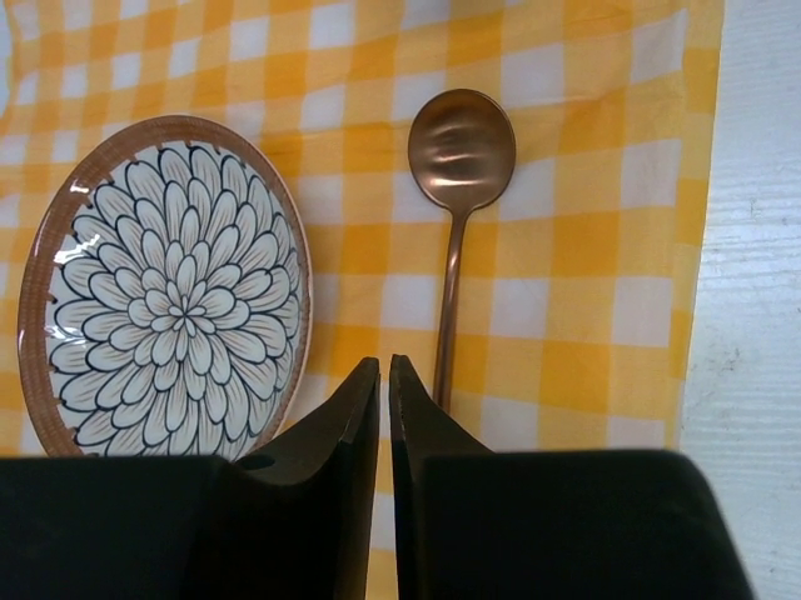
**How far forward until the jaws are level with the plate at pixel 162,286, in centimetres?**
Estimated 11.2cm.

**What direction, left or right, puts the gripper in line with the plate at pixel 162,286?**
left

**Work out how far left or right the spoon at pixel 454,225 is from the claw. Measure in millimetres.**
29mm right, more or less.

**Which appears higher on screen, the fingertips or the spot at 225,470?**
In the camera image, the fingertips appear higher than the spot at 225,470.

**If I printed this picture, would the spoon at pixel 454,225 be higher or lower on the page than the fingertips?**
In the picture, the spoon at pixel 454,225 appears higher than the fingertips.

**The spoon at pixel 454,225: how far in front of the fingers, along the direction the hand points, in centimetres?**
About 8.8cm along the axis.

